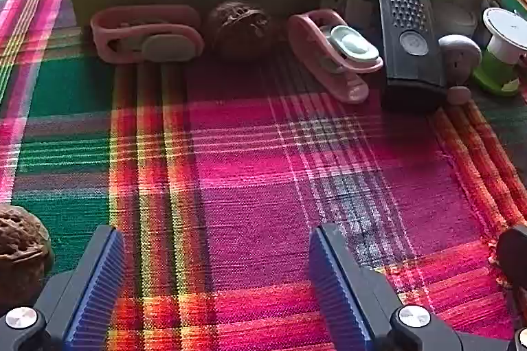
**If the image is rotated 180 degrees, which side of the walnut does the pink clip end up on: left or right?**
right

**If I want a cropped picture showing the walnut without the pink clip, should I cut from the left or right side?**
left

